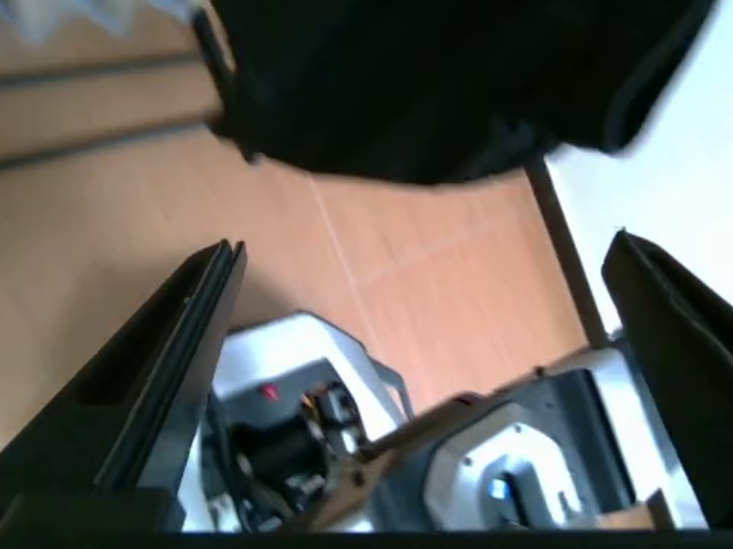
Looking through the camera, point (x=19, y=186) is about 105.0 cm away.
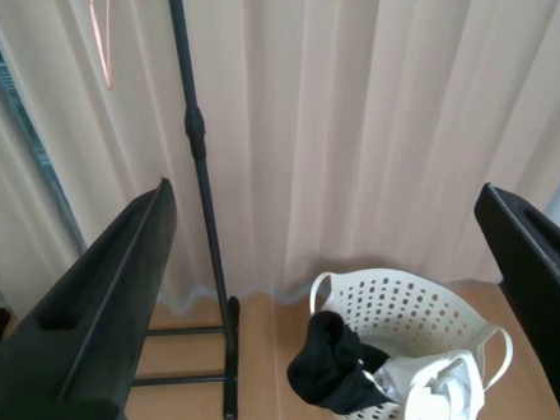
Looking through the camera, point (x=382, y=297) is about 119.3 cm away.
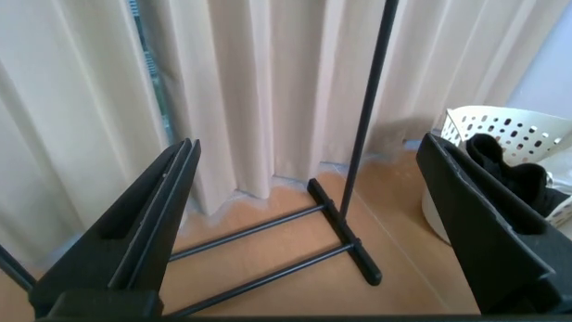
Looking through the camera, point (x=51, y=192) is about 73.4 cm away.
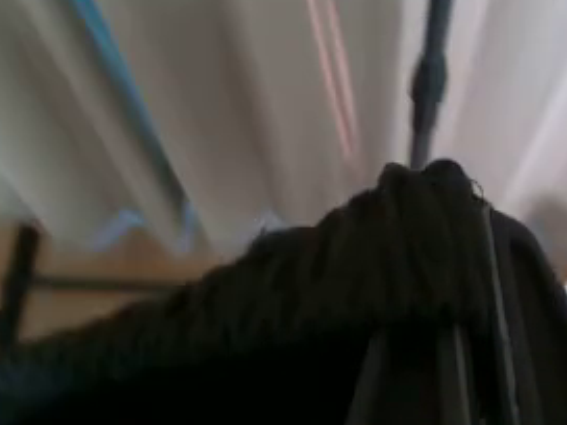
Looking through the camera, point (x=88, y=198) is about 139.2 cm away.
